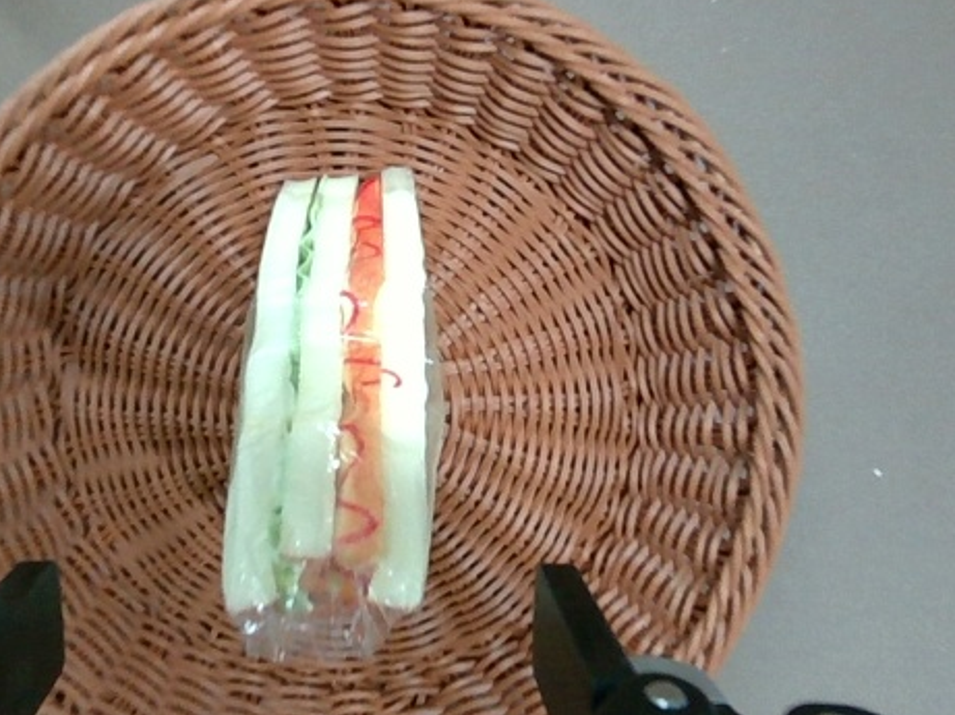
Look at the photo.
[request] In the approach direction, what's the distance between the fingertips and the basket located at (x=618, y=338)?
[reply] 13.8 cm
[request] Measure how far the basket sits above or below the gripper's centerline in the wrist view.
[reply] 2.2 cm up
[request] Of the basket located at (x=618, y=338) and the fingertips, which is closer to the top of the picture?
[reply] the basket located at (x=618, y=338)
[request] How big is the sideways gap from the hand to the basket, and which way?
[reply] 10.7 cm right
